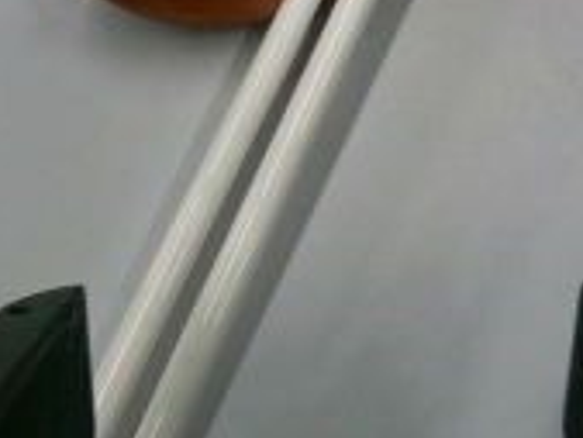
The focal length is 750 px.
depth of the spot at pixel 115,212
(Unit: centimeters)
14.4cm.
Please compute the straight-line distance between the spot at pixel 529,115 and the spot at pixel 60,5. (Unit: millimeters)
95mm.
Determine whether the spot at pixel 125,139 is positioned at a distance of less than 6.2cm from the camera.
No.
